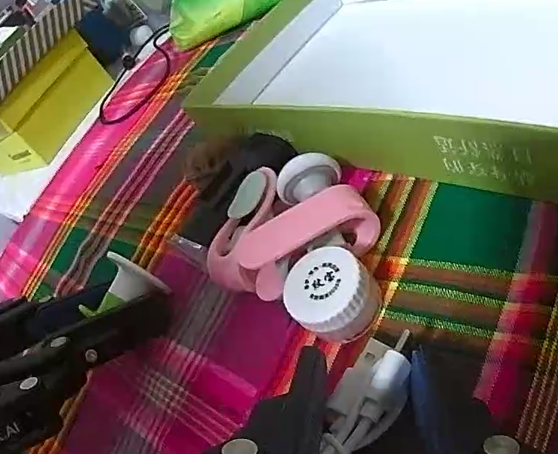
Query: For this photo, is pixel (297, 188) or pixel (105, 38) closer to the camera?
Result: pixel (297, 188)
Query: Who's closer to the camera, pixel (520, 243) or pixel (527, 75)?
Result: pixel (520, 243)
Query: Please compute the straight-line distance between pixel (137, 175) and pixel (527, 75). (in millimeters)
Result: approx. 255mm
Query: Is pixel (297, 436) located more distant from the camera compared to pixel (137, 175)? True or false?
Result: false
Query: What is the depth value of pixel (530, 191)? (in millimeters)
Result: approx. 131mm
